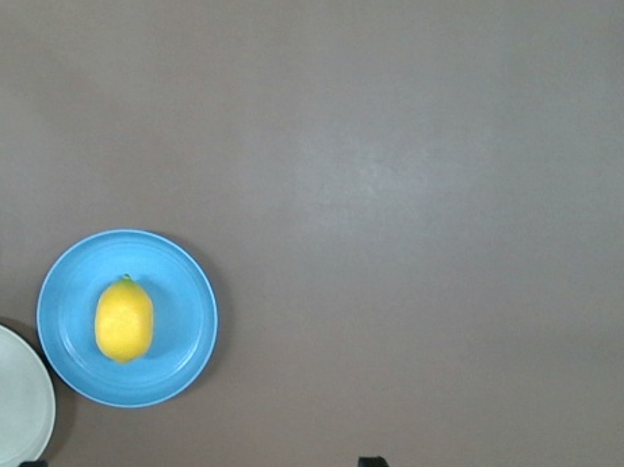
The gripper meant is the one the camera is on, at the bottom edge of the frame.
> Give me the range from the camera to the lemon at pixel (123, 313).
~54.1 centimetres
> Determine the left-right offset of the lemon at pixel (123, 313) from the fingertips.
10.6 centimetres left
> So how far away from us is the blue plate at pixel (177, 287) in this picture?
~59.2 centimetres
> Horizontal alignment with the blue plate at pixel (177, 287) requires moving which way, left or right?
Left
